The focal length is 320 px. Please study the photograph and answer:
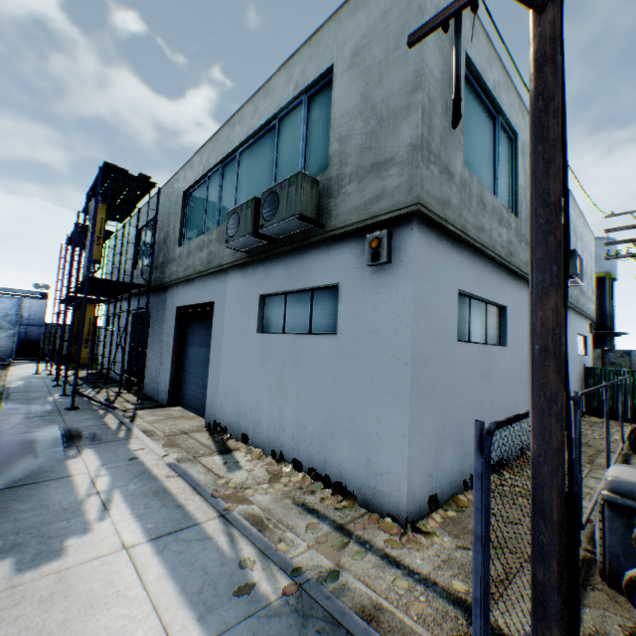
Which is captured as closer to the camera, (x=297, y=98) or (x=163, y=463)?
(x=163, y=463)

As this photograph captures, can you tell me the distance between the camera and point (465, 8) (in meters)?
3.07

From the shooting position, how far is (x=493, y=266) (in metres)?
7.64

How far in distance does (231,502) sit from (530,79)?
6.59 meters

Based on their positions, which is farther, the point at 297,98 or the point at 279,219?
the point at 297,98

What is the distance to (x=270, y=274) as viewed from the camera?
8125 millimetres

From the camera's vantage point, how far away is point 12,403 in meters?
11.5

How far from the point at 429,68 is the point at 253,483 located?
317 inches

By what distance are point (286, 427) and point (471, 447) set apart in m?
3.88

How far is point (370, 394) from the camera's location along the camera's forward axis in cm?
551

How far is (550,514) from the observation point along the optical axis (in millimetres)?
2242

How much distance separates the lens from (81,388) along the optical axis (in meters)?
15.6

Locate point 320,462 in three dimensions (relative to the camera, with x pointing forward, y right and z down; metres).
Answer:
(6.21, 0.05, 2.83)

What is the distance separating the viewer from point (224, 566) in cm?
381

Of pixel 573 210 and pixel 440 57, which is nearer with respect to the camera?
pixel 440 57

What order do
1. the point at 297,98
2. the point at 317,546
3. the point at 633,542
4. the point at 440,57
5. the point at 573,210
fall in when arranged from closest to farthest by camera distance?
the point at 633,542 < the point at 317,546 < the point at 440,57 < the point at 297,98 < the point at 573,210

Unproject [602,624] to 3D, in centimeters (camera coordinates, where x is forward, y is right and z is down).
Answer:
(328, 293, 316)

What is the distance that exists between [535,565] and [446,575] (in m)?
2.09

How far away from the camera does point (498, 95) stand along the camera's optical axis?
7.72m

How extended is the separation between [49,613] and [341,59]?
31.4 ft

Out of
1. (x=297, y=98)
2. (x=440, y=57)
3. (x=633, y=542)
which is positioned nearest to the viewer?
(x=633, y=542)

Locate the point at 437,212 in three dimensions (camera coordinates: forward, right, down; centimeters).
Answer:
(542, 204, -180)

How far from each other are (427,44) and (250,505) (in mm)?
8246
